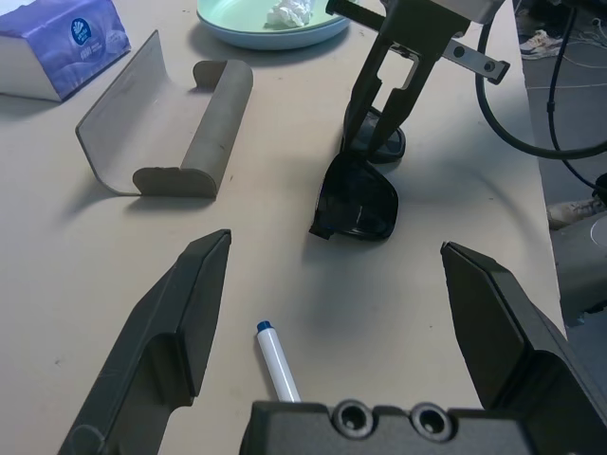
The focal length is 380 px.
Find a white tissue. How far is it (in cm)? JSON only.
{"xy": [285, 16], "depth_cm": 42.8}
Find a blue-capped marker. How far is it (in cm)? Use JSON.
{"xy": [270, 346], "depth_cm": 19.4}
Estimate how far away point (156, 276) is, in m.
0.23
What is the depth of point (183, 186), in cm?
26.6
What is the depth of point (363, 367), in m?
0.19
